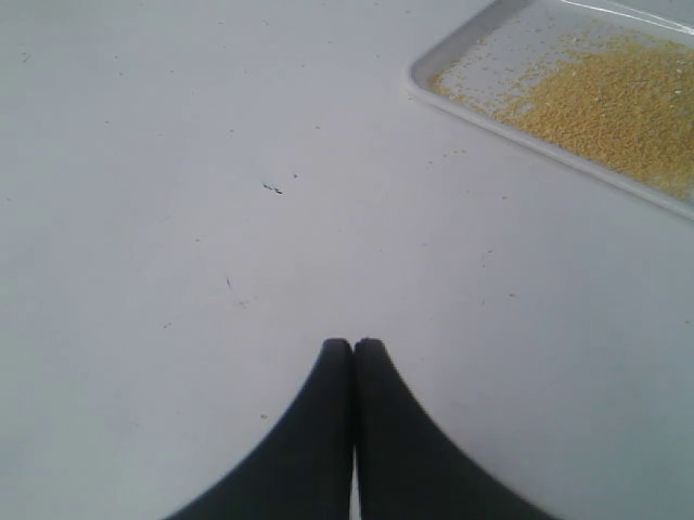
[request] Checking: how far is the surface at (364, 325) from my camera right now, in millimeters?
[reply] 250
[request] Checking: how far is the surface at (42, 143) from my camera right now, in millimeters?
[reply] 347
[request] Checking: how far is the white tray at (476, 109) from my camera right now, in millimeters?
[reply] 354
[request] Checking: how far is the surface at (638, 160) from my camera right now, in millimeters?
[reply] 316
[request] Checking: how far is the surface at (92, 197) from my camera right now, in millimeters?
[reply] 312
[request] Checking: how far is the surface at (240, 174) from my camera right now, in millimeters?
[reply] 321
